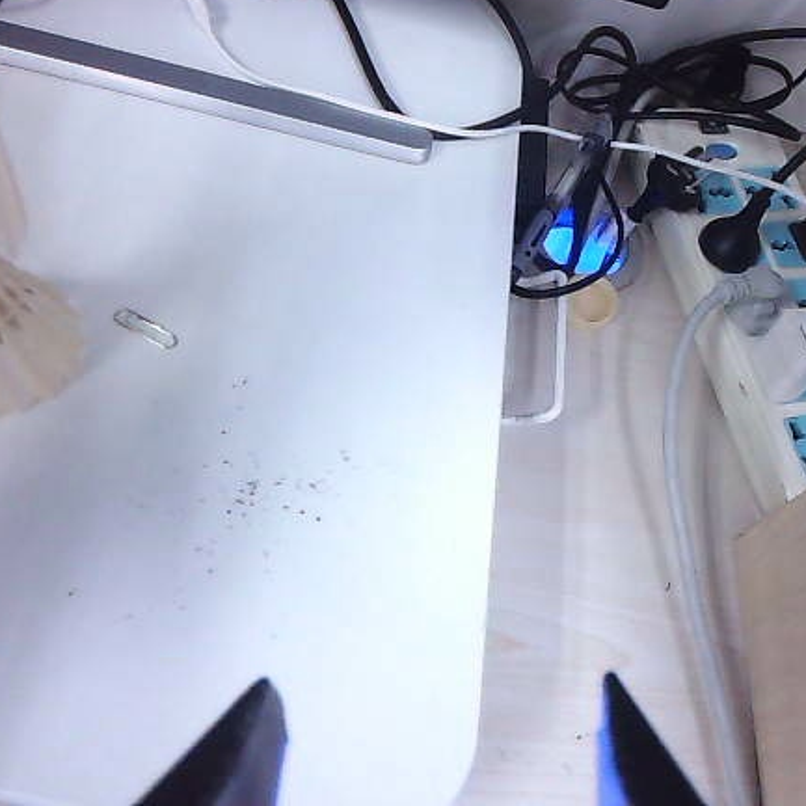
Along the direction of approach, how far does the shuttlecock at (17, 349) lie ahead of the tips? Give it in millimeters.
Approximately 200mm.
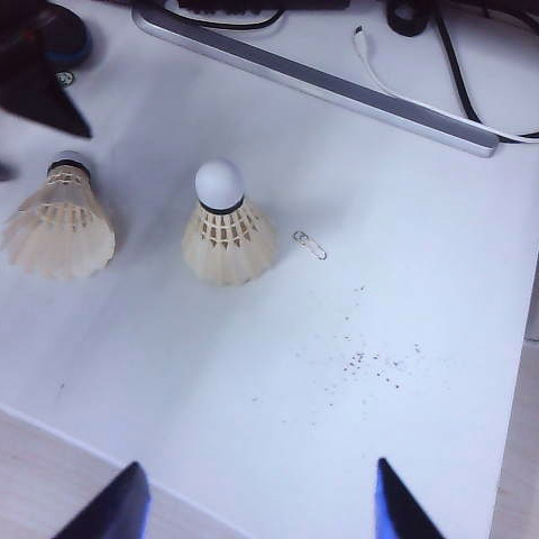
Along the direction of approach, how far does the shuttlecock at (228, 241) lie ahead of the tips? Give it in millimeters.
Approximately 205mm.
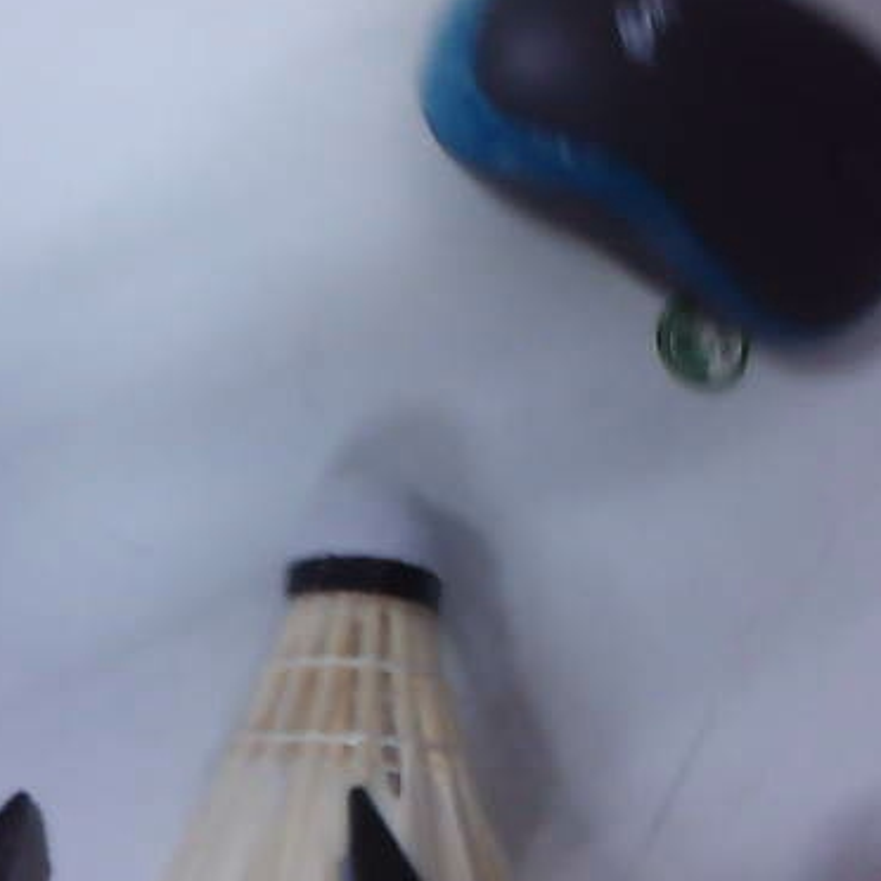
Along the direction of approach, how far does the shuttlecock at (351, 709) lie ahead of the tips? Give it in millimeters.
Approximately 49mm.
